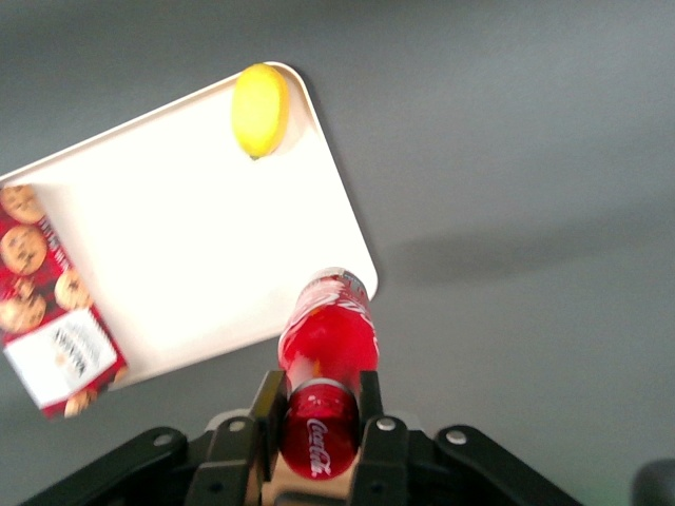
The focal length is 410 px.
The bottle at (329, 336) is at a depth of 174 mm.
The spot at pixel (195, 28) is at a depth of 386 mm.
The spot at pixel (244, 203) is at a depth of 421 mm.
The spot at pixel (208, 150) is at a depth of 410 mm.
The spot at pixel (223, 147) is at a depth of 409 mm.
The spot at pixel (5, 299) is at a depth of 378 mm.
